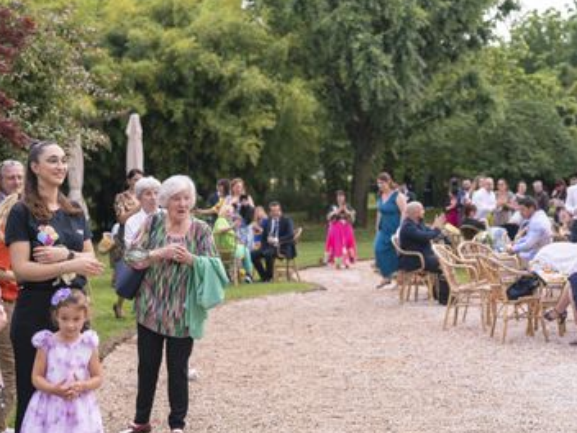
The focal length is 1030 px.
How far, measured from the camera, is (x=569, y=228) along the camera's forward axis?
49.6 feet

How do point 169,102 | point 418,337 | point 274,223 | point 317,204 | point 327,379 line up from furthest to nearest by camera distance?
point 317,204, point 169,102, point 274,223, point 418,337, point 327,379

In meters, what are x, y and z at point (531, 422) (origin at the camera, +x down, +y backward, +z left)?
(1.34, -6.69, -1.59)

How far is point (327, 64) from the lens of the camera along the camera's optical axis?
28264 mm

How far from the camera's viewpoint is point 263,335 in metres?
10.7

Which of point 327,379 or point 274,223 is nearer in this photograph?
point 327,379

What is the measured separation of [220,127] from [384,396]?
60.1 feet

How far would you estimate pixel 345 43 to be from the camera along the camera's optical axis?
88.4ft

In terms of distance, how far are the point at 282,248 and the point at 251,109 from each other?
1023cm

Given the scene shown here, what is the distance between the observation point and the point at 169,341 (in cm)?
607

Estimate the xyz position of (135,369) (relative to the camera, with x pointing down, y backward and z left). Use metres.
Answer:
(1.29, -8.70, 1.29)

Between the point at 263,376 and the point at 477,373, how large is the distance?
5.81 ft

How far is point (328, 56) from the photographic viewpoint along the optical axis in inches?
1089

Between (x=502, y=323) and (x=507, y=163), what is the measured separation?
2455 centimetres

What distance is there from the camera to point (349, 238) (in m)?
18.9

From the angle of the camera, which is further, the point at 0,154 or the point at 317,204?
the point at 317,204

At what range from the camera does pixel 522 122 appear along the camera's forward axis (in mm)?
35671

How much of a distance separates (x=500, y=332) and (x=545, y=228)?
2.05 meters

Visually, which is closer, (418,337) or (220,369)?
(220,369)

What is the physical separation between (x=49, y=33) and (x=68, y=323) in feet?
23.6

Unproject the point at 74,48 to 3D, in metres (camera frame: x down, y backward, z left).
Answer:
(-2.03, -12.48, 2.58)

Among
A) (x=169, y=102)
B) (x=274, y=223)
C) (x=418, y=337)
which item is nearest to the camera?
(x=418, y=337)

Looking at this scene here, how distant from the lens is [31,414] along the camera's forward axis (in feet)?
16.0
